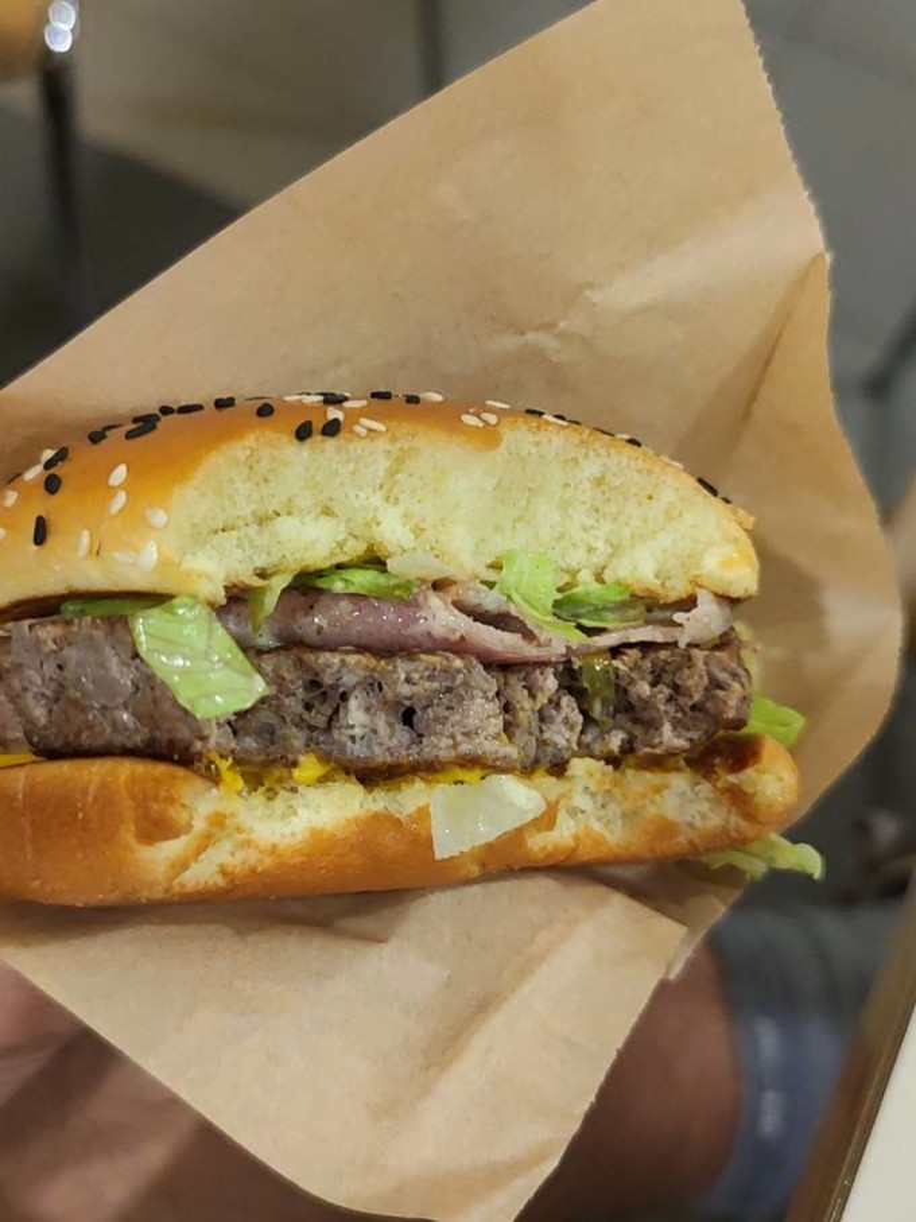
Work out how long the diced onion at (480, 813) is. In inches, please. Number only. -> 0.6
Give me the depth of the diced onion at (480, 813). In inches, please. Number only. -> 8.5
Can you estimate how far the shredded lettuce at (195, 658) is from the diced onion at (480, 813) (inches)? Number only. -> 1.7
